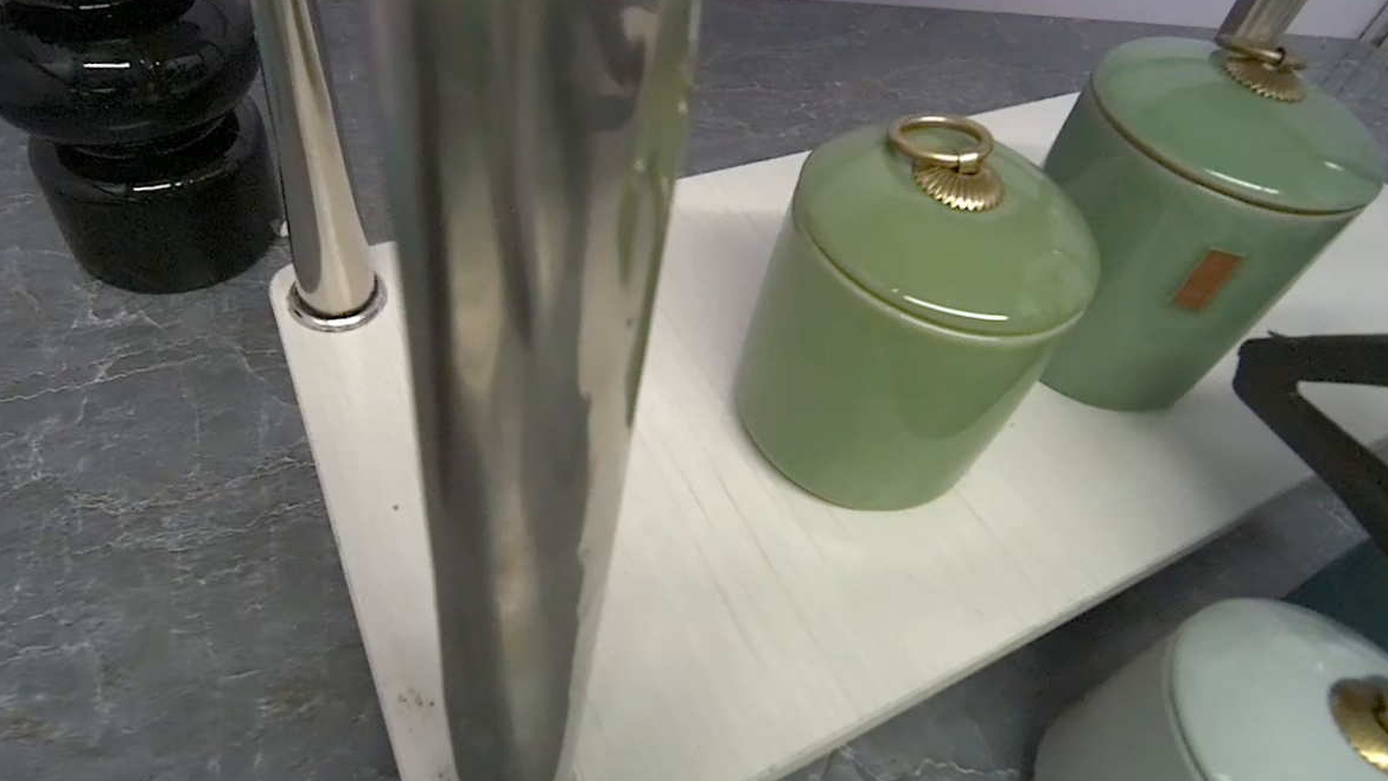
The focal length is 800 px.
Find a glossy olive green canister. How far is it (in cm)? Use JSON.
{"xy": [922, 297], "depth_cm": 17.8}
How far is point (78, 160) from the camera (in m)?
0.31
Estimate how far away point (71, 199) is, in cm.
31.2
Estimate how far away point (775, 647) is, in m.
0.20
